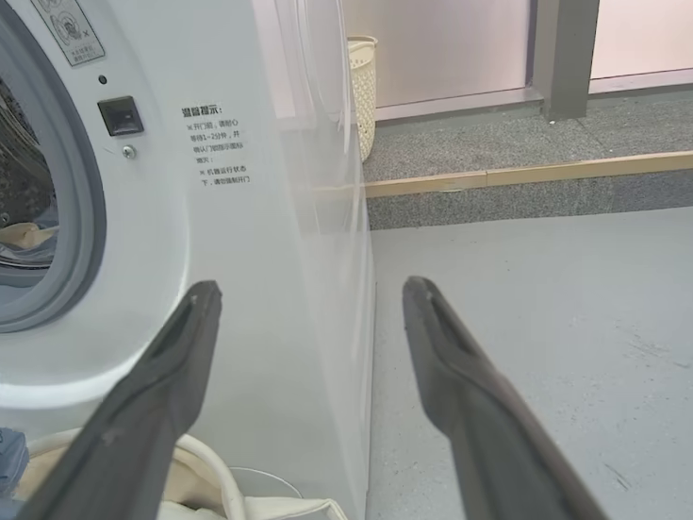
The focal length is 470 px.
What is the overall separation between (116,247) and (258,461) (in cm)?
24.1

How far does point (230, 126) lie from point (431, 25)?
3.412ft

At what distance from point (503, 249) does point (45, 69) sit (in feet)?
2.802

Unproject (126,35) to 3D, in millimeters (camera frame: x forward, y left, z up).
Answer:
(221, 112, 115)

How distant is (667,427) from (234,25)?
26.55 inches

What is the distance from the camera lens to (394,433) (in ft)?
2.075

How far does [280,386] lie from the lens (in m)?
0.374

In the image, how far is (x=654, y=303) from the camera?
0.777 m

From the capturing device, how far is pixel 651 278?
0.825 meters

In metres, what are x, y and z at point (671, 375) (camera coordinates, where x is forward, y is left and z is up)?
(0.665, -0.440, -0.156)

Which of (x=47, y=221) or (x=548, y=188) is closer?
(x=47, y=221)

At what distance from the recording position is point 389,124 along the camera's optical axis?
1.236 m

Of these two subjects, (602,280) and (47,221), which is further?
(602,280)

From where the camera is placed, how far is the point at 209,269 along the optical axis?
12.12 inches

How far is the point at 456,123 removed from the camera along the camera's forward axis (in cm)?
117.9

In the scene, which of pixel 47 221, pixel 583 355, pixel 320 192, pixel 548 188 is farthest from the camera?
pixel 548 188

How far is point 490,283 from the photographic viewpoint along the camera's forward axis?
0.870m

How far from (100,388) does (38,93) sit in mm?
260

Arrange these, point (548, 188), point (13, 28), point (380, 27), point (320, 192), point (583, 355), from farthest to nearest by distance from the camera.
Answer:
point (380, 27) > point (548, 188) > point (583, 355) > point (320, 192) > point (13, 28)

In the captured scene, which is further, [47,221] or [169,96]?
[47,221]

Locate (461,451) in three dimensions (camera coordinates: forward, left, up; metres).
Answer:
(0.081, -0.019, -0.032)

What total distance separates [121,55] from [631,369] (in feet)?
2.399

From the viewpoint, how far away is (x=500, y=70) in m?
1.178
